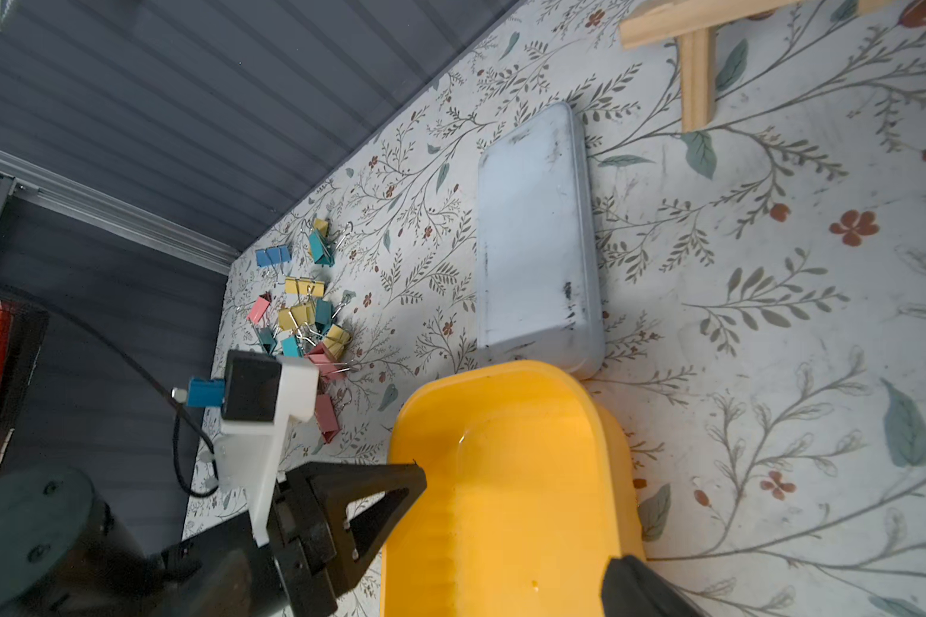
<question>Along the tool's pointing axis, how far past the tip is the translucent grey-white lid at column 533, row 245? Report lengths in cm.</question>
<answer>22.9 centimetres along the approach axis.</answer>
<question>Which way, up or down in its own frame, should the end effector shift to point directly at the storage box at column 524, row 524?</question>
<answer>Move down.</answer>
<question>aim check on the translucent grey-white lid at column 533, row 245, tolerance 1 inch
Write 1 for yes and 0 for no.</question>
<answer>0</answer>
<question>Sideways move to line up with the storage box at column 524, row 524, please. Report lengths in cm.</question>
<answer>Looks like 6.4 centimetres right.</answer>
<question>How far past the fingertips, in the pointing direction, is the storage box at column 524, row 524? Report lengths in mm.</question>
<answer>Roughly 131 millimetres.</answer>
